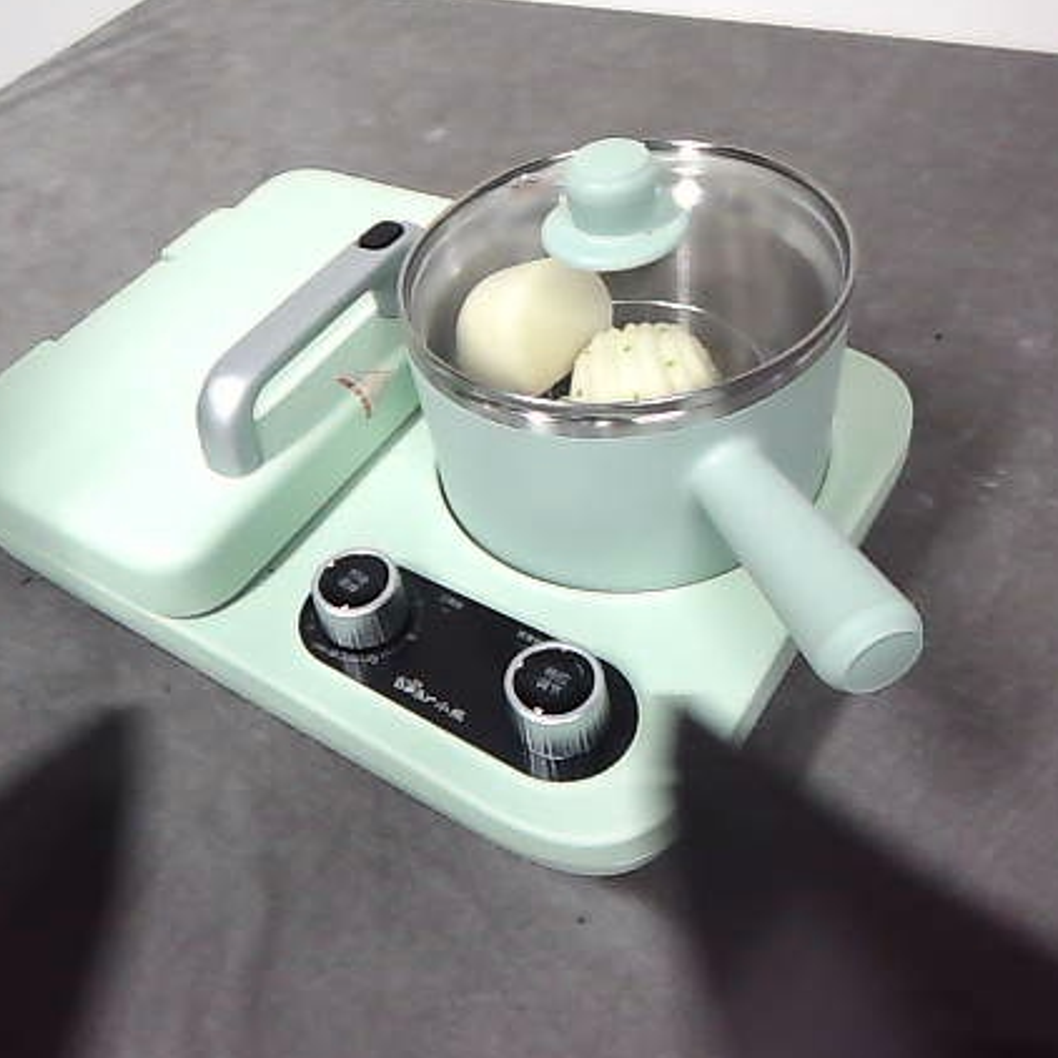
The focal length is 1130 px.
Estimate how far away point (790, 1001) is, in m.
0.071
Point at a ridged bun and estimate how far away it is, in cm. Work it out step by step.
Location: (645, 359)
Opposite edges: (572, 370), (709, 355)
Size in the image = √((709 - 572)² + (370 - 355)²) = 138 px
Physical size ≈ 4.9 cm
Depth = focal length · physical size / size in the image = 1130 · 4.9 / 138 = 40.1 cm
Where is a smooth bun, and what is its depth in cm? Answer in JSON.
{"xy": [527, 324], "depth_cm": 43.6}
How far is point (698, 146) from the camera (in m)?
0.434
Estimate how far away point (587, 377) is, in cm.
41.4
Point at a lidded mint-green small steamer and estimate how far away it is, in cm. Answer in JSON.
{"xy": [623, 497], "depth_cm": 37.3}
